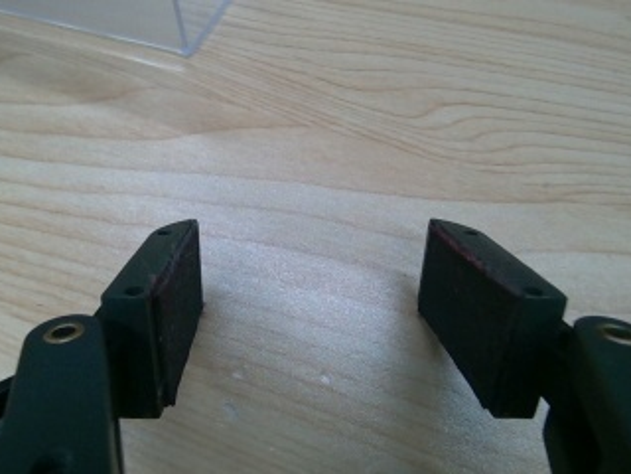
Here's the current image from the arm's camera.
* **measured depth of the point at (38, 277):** 4.1 inches
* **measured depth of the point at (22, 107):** 5.2 inches
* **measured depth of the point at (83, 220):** 4.5 inches
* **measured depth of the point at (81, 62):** 5.7 inches
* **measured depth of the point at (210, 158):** 5.0 inches
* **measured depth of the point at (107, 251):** 4.3 inches
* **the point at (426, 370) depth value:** 4.0 inches
